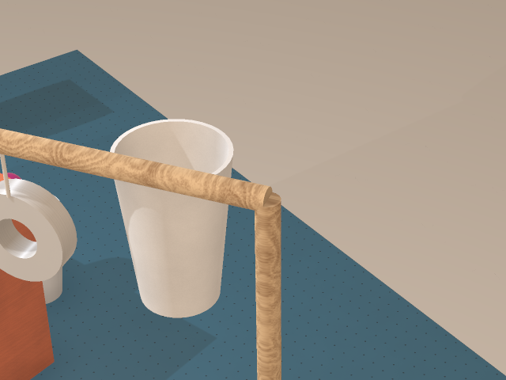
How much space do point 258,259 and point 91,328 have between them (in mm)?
603

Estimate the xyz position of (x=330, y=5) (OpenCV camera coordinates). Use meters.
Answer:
(0.215, -0.508, 3.296)

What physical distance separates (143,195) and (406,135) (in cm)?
206.7

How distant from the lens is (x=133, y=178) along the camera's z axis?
712mm

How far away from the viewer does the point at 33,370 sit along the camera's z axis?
3.985ft

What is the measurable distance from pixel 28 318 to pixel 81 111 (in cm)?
52.4

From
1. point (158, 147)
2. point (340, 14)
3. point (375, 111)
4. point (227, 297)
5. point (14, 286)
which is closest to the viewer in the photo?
point (158, 147)

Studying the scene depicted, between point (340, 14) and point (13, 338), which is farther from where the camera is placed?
point (340, 14)

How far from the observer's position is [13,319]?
1.160 m

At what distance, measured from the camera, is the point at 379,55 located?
10.038ft

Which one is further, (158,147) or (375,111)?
(375,111)

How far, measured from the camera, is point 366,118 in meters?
2.811

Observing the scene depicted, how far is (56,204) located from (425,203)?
181.5cm

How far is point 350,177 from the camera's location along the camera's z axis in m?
2.610

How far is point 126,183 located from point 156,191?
0.021 m

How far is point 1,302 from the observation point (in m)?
1.138

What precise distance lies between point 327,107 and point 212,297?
6.845 feet

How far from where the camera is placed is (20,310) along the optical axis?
1165 millimetres

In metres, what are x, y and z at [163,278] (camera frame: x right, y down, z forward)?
(-0.058, 0.057, 0.770)

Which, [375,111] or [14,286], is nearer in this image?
[14,286]

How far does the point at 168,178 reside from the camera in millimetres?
704

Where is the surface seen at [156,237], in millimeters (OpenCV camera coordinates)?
(-60, 30, 747)

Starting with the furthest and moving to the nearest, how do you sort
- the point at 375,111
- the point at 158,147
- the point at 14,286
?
the point at 375,111
the point at 14,286
the point at 158,147
